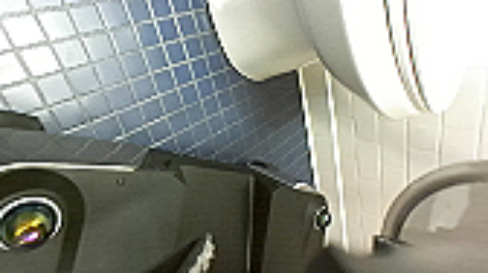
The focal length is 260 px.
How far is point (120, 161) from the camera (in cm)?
32.9
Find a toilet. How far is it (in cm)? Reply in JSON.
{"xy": [387, 45], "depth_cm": 37.2}
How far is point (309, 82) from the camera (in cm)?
93.6
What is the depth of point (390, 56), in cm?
38.2
